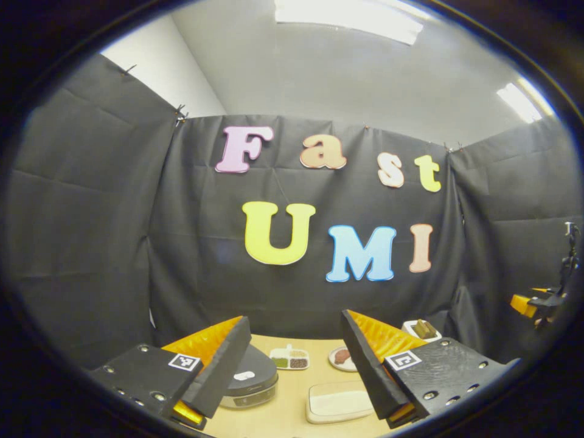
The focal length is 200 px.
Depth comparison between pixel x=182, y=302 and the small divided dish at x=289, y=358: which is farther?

Pixel x=182, y=302.

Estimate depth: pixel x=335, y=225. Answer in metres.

1.015 m.

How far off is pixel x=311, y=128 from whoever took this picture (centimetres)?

112.1 cm.

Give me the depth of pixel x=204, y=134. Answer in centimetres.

110.8 cm.

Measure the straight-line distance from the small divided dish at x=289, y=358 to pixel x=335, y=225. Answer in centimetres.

80.5 cm.

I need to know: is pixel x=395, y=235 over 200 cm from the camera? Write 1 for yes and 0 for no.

0

